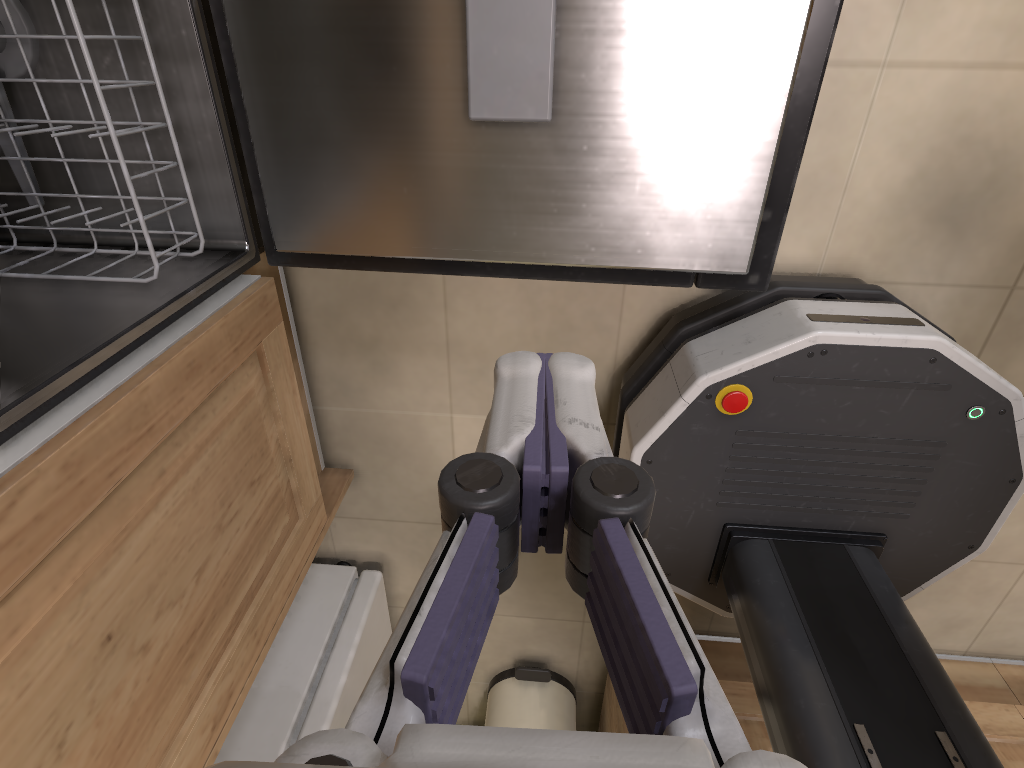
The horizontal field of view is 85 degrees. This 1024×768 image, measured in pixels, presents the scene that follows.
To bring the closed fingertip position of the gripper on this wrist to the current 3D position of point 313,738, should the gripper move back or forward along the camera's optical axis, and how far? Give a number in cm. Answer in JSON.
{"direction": "back", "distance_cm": 7.2}

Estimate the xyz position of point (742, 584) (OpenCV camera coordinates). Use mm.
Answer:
(330, 287, 800)

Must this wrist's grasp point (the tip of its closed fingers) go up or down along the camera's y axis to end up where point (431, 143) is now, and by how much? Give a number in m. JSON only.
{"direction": "up", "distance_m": 0.311}

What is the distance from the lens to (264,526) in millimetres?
830

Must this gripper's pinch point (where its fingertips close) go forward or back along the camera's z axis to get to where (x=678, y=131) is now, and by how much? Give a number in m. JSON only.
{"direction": "forward", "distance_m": 0.525}

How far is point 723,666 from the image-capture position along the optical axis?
4.347ft

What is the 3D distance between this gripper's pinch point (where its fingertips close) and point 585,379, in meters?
0.015

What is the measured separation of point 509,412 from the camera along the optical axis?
0.118 m

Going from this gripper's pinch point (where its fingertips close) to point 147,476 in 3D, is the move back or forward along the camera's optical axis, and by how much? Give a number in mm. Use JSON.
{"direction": "forward", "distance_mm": 450}

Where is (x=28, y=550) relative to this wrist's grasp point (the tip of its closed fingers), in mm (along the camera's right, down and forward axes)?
(-395, 124, 312)

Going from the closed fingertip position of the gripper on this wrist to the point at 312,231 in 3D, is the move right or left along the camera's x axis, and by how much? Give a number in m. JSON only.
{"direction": "left", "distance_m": 0.285}

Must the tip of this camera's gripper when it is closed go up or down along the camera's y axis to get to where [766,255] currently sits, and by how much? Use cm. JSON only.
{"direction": "up", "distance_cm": 17.9}

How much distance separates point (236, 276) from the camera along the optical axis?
79.5 centimetres

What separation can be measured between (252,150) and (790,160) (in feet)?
2.258

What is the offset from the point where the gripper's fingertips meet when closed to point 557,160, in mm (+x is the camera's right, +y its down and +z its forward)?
(49, -286, 557)

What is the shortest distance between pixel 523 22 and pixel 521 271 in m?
0.296

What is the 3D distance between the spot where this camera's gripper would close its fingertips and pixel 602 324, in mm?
863

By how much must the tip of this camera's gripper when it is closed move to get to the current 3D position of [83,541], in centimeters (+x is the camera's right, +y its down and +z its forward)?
(-39.7, 13.4, 37.2)

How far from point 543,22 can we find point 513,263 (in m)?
0.281

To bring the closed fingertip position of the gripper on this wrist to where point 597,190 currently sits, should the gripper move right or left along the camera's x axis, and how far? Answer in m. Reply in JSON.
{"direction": "right", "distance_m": 0.100}
